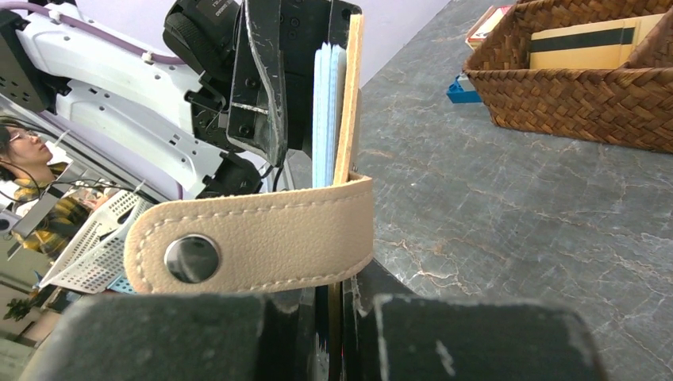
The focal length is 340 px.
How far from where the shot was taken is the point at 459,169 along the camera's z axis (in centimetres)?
37.3

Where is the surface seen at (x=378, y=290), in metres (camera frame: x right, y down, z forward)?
(0.010, 0.023, 0.079)

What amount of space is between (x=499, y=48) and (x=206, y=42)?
289 millimetres

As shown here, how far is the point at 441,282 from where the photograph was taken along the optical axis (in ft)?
0.99

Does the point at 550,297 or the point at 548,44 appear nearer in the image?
the point at 550,297

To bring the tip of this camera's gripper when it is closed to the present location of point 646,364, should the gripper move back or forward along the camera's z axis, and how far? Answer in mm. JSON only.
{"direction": "forward", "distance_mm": 35}

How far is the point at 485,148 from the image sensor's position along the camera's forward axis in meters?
0.37

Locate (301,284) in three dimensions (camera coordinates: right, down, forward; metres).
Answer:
(-0.007, 0.020, 0.075)

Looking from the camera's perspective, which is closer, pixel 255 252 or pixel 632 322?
pixel 255 252

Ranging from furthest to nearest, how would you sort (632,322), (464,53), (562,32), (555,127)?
(464,53)
(562,32)
(555,127)
(632,322)

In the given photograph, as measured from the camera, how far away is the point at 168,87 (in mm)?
337

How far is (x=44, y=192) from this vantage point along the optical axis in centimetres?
72.8

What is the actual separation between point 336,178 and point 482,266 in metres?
0.24

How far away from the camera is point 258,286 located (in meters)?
0.07

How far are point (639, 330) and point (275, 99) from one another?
0.795 ft

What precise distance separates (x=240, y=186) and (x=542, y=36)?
40.2 cm

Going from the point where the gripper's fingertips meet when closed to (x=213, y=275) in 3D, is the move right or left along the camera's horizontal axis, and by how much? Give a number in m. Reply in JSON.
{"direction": "left", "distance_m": 0.023}

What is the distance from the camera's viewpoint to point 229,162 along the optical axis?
488 mm

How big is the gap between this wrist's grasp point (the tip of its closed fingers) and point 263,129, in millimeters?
91

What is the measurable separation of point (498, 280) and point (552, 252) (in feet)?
0.15

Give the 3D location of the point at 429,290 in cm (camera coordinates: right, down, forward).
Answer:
(8.5, 8.8, 30.6)

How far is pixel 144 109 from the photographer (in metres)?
0.43

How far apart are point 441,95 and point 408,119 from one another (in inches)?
2.24

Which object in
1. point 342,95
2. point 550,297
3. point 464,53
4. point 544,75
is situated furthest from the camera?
point 464,53

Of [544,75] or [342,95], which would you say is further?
[544,75]

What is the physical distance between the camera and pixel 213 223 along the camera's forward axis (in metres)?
0.07

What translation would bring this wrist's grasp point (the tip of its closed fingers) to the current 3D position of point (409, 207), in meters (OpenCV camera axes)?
(0.087, 0.001, 0.242)
